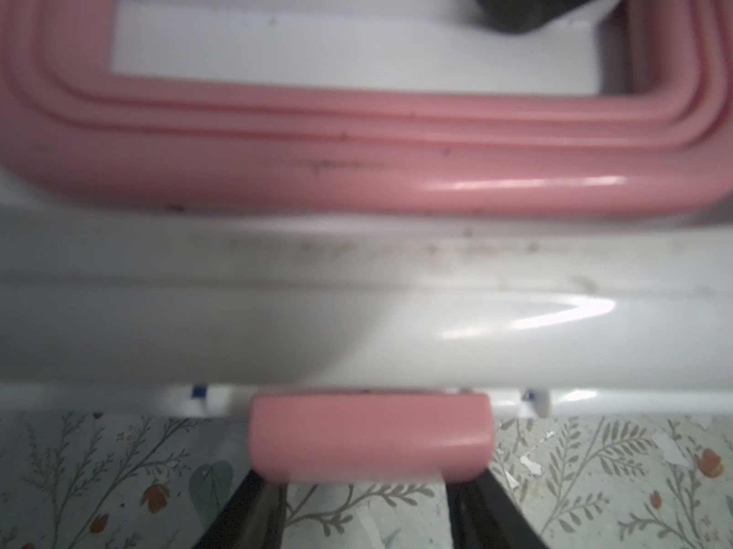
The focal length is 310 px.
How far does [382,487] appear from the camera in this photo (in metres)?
0.141

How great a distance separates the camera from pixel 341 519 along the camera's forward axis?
5.41 inches

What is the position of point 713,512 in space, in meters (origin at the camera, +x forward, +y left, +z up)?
(0.141, -0.160, -0.102)

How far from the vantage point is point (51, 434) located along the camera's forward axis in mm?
144

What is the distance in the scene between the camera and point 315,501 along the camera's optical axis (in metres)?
0.139

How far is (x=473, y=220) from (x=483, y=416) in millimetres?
37

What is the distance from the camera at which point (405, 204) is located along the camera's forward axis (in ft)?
0.158

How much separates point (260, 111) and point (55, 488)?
0.624 feet

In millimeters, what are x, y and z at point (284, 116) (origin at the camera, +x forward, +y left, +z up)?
(49, 13, 23)

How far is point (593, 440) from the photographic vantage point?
0.148 metres

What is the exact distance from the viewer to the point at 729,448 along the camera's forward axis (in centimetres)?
14.8

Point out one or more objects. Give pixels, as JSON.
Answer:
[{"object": "pink latch", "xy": [370, 435]}, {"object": "white lid", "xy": [354, 309]}]

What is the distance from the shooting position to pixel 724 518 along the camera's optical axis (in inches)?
5.54

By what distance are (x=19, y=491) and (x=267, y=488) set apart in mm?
153

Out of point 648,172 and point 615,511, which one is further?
point 615,511

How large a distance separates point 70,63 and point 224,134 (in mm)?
27

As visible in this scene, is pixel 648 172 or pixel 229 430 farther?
pixel 229 430
